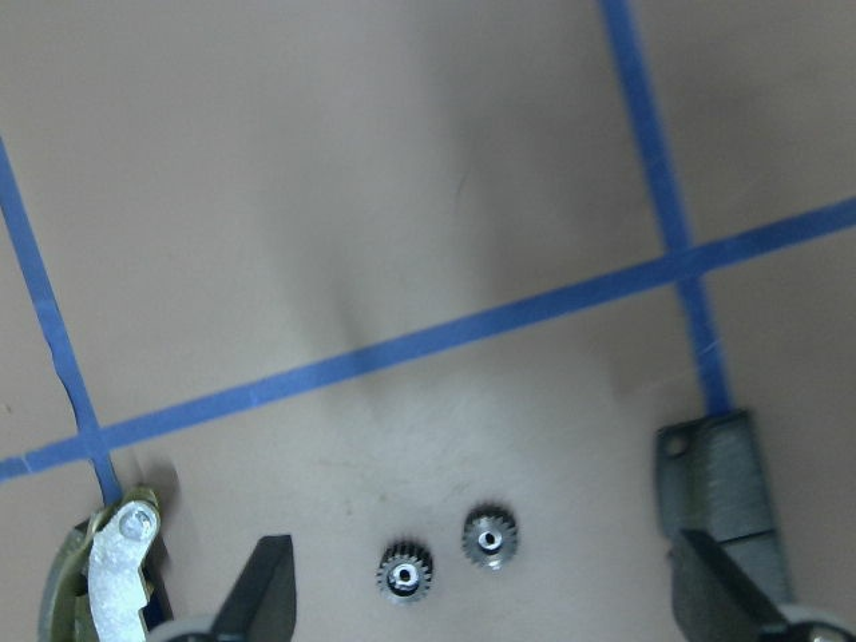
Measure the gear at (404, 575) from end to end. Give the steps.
Real size ≈ 2.6 cm
Edge pixels: (404, 542), (404, 602)
Size in the image = 602 - 542 = 60 px
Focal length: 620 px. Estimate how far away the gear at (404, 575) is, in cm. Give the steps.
Distance from the camera = focal length · real size / size in the image = 620 · 2.6 / 60 = 26.9 cm
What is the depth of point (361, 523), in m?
0.258
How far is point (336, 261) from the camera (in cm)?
24.8
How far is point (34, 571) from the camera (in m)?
0.271
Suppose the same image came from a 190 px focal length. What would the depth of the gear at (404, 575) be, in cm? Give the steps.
Distance from the camera = focal length · real size / size in the image = 190 · 2.6 / 60 = 8.2 cm
